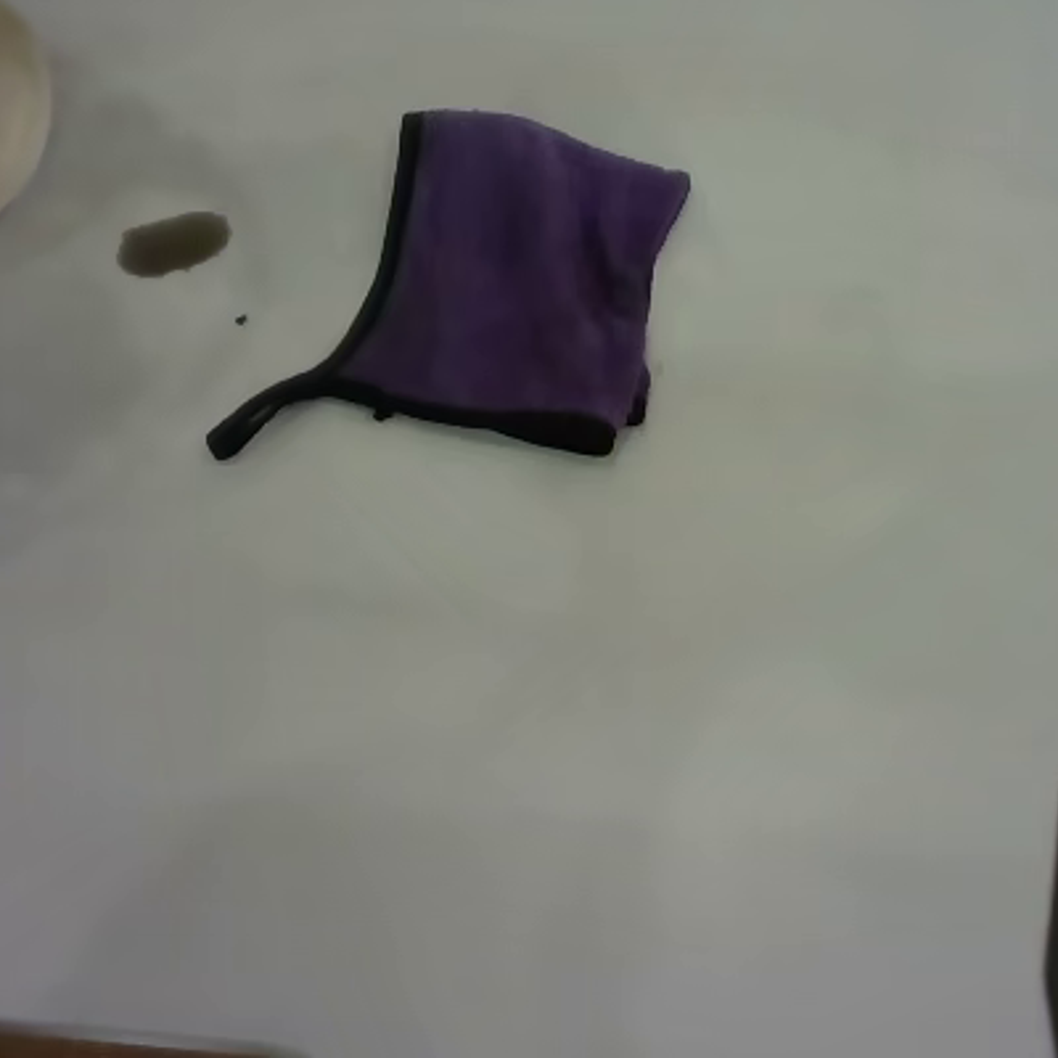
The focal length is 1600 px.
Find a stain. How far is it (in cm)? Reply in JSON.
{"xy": [160, 249], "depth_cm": 59.3}
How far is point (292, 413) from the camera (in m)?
0.55
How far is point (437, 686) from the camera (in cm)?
50.1
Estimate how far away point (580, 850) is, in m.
0.47
